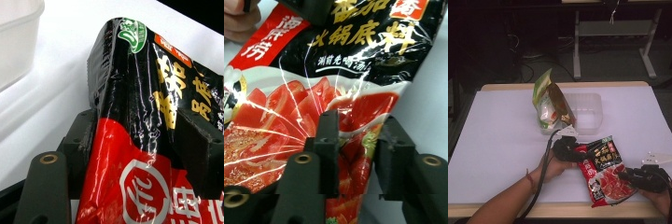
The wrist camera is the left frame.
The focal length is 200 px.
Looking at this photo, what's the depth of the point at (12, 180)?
0.112 metres.
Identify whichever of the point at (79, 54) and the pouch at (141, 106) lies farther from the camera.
The point at (79, 54).
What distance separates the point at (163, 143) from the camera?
0.091 metres.
